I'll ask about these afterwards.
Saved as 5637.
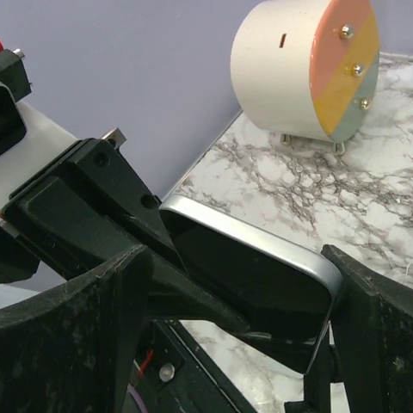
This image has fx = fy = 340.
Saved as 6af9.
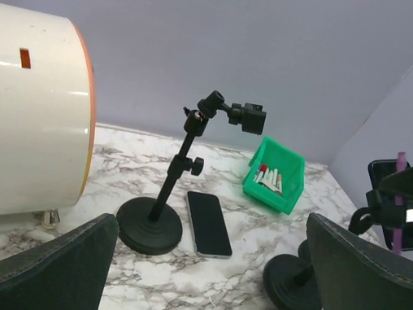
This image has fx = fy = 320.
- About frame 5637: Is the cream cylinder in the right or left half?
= right
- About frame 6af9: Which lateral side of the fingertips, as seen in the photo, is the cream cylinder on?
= left
